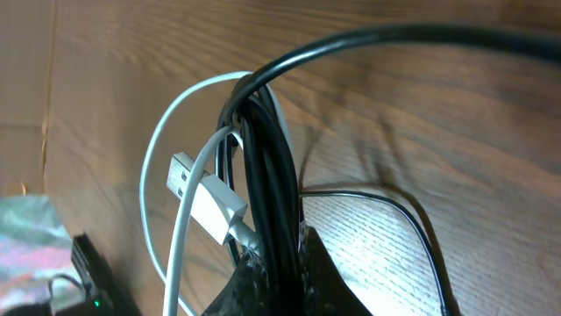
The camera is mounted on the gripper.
**What's the camera depth reading for pixel (519, 158)?**
6.0 inches

**In this picture, how far from the camera is pixel (128, 125)?**
18.1 inches

**From this vantage point, how far off is pixel (472, 259)?**
6.6 inches

**How far is it from pixel (511, 105) over to pixel (472, 259)?**
3.6 inches

**what is distance of pixel (316, 118) to the camera**
9.2 inches

**I need the actual distance from pixel (128, 125) to pixel (519, 158), not the on-screen one.**
19.1 inches

**Find the distance between pixel (312, 293) and the camera.**
2.4 inches

